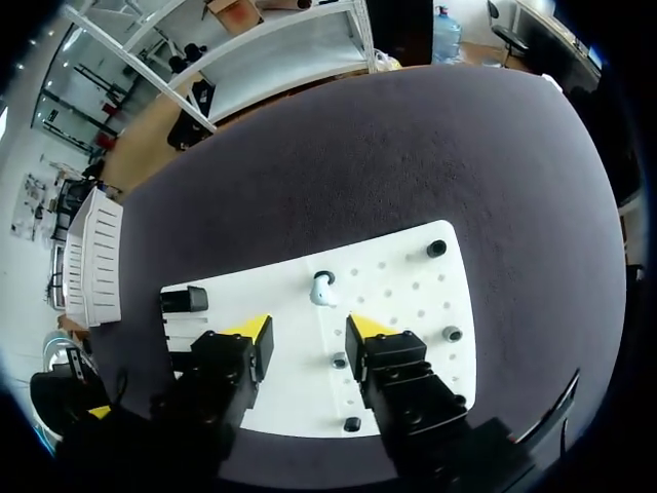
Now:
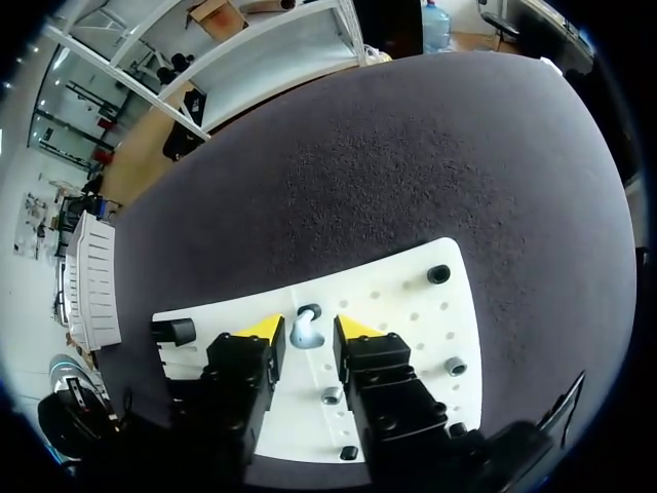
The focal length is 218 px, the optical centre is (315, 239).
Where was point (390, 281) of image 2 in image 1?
[395, 254]
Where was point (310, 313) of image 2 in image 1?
[326, 277]
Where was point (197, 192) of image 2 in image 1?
[217, 173]
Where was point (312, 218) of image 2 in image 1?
[328, 198]
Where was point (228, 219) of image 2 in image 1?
[248, 197]
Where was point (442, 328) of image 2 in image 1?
[440, 297]
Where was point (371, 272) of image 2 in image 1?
[378, 245]
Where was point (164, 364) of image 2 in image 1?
[168, 338]
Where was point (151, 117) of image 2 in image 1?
[157, 105]
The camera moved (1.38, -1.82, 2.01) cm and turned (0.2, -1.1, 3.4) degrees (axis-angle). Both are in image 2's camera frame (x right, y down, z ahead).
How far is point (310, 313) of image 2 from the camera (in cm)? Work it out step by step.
In image 1: (326, 277)
Lens distortion: small
Corrected for the turn = (326, 277) rotated by (-0.2, 1.1, -3.4) degrees = (332, 277)
Parallax in y = 277 - 313 = -36 px
Pixels from centre = 277 - 239 = 38 px
Depth = (focal length * move down - pixels from centre * move ahead) / parallax = (218 * (-1.82) - 38 * 2.01) / (-36) = (-396.76 - 76.38) / (-36) = -473.14 / (-36) = 13.1 cm
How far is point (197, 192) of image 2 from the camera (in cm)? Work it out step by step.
In image 1: (217, 173)
Lens distortion: too large to triangulate
Depth by eye ~ 20.2 cm
